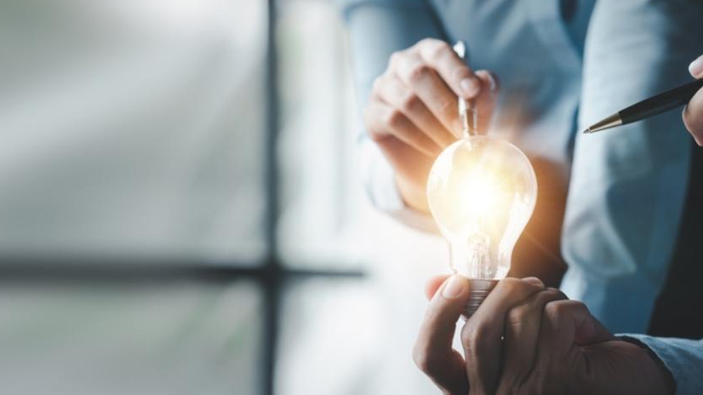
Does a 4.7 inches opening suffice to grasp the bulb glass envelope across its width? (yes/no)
yes

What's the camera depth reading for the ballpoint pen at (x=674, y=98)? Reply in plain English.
Its depth is about 15.1 inches.

